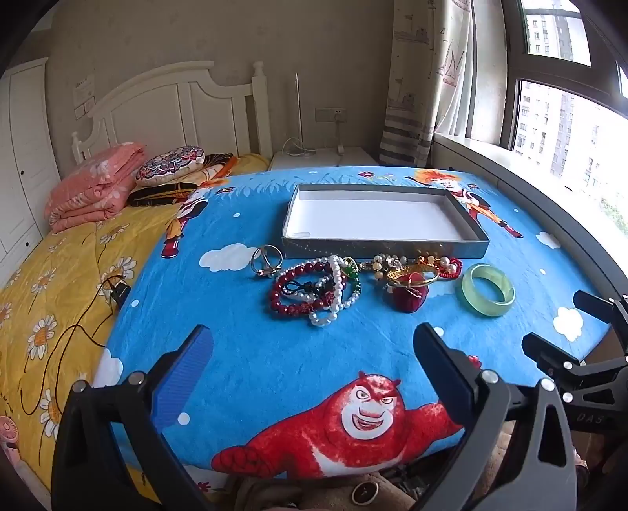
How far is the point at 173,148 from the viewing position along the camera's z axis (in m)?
1.182

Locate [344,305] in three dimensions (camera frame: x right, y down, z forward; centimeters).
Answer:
(3.2, 4.8, 24.5)

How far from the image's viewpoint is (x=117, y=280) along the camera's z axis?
1.674 ft

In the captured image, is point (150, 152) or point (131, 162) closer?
point (131, 162)

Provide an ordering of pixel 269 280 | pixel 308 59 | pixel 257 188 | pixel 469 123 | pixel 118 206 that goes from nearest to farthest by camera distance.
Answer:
1. pixel 269 280
2. pixel 257 188
3. pixel 469 123
4. pixel 118 206
5. pixel 308 59

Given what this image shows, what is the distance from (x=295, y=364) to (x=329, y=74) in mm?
1381

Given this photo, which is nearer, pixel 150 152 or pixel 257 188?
pixel 257 188

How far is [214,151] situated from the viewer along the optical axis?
1.243 metres

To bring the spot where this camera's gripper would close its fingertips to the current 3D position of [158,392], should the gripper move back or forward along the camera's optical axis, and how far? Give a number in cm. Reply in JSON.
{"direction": "back", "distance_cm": 7.3}

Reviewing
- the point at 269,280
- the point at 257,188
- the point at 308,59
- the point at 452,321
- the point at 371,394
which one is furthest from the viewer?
the point at 308,59

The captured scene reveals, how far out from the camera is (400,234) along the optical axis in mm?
343

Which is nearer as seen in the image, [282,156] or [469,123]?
[469,123]

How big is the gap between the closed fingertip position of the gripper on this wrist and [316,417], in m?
0.096

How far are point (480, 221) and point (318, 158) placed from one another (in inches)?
35.57

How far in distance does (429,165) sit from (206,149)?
119.8cm

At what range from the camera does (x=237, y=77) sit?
39.52 inches

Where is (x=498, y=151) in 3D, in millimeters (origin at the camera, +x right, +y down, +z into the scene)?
(734, -427, 681)

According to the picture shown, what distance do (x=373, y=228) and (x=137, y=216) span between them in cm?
97.3

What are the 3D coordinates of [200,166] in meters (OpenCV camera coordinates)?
(-0.524, -0.428, 0.979)

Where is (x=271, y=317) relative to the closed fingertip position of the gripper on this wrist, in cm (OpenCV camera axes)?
(-4.3, 2.6, 11.2)

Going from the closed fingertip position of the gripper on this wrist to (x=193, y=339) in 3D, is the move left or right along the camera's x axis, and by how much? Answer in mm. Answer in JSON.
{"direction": "left", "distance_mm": 50}

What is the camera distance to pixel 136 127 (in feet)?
3.434

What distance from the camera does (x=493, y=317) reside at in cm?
21.7

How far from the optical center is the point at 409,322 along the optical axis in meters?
0.227

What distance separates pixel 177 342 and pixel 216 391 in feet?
0.243

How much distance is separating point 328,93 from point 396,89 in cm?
39.9

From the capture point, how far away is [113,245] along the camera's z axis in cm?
65.5
